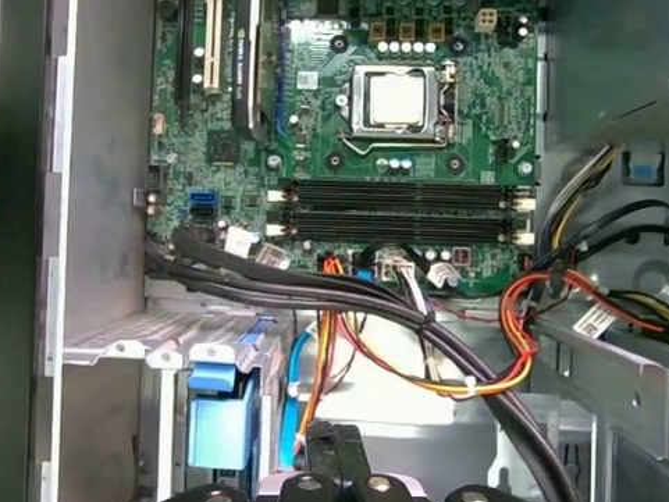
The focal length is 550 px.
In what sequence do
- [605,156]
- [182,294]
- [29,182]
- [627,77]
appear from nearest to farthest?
[29,182], [627,77], [605,156], [182,294]

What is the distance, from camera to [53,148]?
19.9cm

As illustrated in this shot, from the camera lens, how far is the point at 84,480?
0.275 metres

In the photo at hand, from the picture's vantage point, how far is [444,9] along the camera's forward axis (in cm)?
34.6

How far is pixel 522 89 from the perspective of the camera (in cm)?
34.9

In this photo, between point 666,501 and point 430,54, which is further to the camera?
point 430,54

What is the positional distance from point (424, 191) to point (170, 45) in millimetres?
190

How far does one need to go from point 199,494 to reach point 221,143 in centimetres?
27.3

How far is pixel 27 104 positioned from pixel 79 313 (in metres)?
0.115

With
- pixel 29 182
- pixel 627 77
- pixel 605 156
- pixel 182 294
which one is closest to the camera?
pixel 29 182

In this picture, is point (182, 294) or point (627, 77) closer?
point (627, 77)

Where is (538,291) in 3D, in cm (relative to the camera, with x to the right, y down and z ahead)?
(12.1, 2.4, 33.6)

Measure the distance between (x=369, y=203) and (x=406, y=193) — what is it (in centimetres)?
2.4

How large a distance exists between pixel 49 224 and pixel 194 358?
7.4 cm

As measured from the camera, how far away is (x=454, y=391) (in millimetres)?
267

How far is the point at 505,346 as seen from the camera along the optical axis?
365 millimetres

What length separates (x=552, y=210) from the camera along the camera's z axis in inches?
13.63

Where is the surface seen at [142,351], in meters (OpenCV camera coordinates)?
(-0.074, 0.039, 0.210)

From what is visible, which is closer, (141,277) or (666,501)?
(666,501)

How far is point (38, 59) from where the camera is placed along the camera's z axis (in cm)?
19.3

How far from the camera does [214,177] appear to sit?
13.76 inches

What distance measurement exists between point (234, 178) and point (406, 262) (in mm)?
121

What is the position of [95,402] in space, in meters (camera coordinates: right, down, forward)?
(-0.129, 0.082, 0.291)
